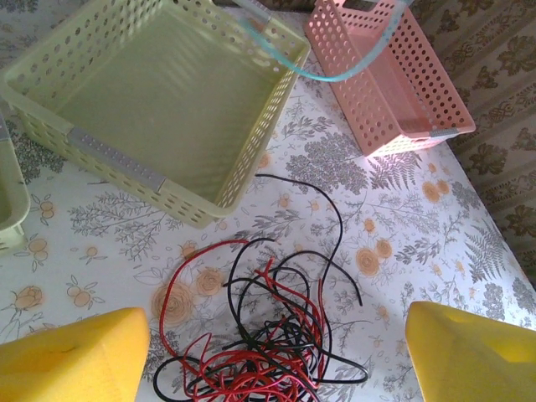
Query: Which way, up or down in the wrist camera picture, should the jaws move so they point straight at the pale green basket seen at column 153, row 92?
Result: up
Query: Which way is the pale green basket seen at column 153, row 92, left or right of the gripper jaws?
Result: left
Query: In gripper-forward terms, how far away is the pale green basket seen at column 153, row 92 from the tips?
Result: 338 millimeters
